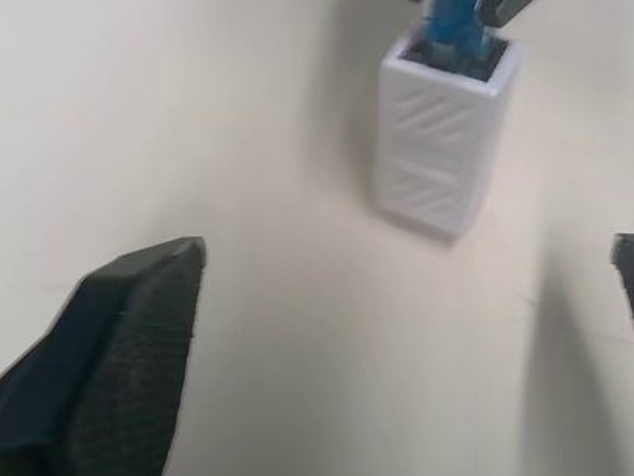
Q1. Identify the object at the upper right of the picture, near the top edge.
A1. It is a white, box-shaped piece with slanted ridges on its side and a blue part sticking out of its dark open top.

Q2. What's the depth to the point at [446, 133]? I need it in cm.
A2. It's 10.1 cm away.

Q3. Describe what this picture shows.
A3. A white, ridged, box-shaped piece with a blue part in its top sits on a pale, smooth surface, with dark gripper fingers at the left and right edges.

